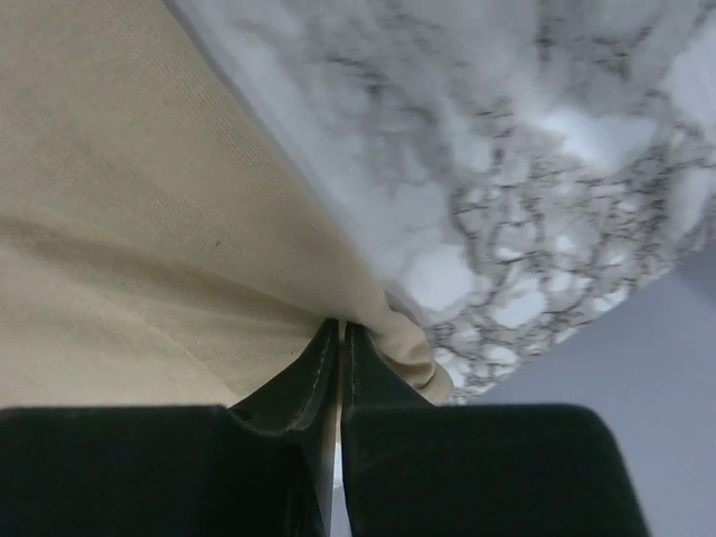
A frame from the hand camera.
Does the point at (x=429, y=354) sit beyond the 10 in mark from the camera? No.
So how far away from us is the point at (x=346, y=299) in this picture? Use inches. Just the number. 5
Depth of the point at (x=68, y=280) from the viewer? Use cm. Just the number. 11
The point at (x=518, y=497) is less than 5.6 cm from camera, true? Yes.
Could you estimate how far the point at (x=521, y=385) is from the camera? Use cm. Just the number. 26
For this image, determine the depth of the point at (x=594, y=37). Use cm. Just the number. 10
